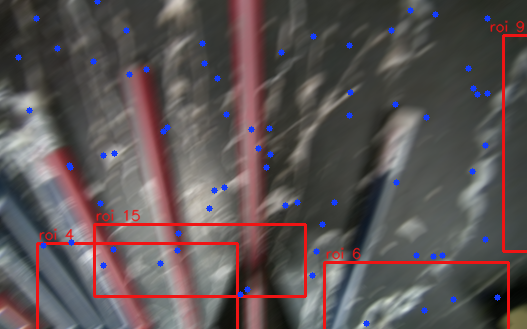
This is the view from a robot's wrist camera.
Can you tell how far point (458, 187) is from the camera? Seen from the camera, point (458, 187) lies at a depth of 6.4cm.
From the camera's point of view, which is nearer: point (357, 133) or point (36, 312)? Looking at point (357, 133) and point (36, 312), what sits nearer the lens is point (357, 133).
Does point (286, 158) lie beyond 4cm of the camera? yes
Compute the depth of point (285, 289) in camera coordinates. Relative to the camera, point (285, 289) sits at a depth of 8.5cm.
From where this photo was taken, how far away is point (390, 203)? From the lens, point (390, 203) is about 6.7cm away.
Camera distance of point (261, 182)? From the viewpoint of this photo, point (261, 182) is 6.6cm away.
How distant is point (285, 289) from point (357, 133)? In the real scene, point (357, 133) and point (285, 289) are separated by 7.1cm, point to point.
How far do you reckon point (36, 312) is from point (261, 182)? As the crow flies, point (36, 312) to point (261, 182) is 14.1cm.
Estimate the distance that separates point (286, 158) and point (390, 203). From point (286, 158) to point (390, 203) it is 4.2cm.
